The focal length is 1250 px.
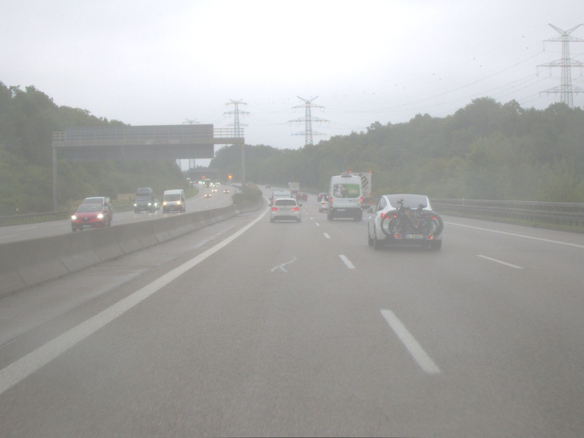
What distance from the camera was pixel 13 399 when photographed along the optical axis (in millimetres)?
9545

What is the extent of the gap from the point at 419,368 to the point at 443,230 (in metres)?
22.8

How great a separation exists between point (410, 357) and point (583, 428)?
3687 millimetres

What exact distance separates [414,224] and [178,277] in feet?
36.7

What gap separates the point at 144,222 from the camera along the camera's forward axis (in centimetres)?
3599

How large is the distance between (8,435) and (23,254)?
515 inches

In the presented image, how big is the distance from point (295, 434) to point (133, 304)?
10.1 meters

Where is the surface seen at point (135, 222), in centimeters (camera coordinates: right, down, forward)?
(-430, 9, 3459)

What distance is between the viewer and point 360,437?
7.99 m

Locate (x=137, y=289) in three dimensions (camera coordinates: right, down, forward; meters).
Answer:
(-2.51, 1.14, 20.29)

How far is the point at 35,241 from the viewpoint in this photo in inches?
856

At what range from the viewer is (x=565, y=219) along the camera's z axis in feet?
201

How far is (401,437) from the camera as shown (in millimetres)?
7910

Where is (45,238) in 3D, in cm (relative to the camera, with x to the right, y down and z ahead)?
(-445, 35, 2263)

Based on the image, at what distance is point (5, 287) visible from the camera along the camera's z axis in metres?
18.7

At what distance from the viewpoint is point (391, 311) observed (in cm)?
1661

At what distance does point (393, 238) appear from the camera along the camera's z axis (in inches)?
1340
